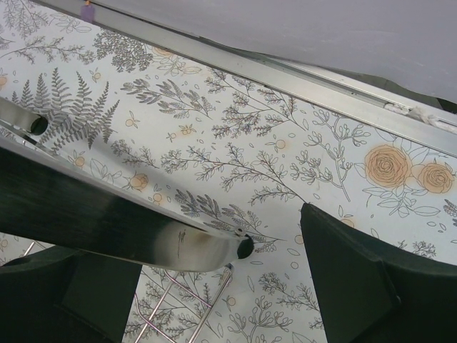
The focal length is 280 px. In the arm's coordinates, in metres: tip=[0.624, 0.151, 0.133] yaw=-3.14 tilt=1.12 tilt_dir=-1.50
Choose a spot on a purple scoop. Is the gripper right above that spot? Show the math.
Purple scoop: at (89, 12)
Going straight down, the gripper lands at: (244, 225)
Offset right in the image ≈ -0.192 m
Offset up in the image ≈ 0.262 m
Image right, in the arm's axes = (cos(yaw), sin(yaw)) = (cos(-3.14), sin(-3.14)) = (-1.000, -0.002)
Image up, in the arm's axes = (-sin(yaw), cos(yaw)) = (0.002, -1.000)
Move = offset right × image right + offset up × image up = -0.192 × (-1.000, -0.002) + 0.262 × (0.002, -1.000) = (0.193, -0.262) m
Target = tip + move = (0.624, 0.151) + (0.193, -0.262) = (0.817, -0.111) m
Distance to move = √(0.193² + (-0.262)²) = 0.325 m
Lined up (within 0.02 m)? 0.325 ≥ 0.02, so no
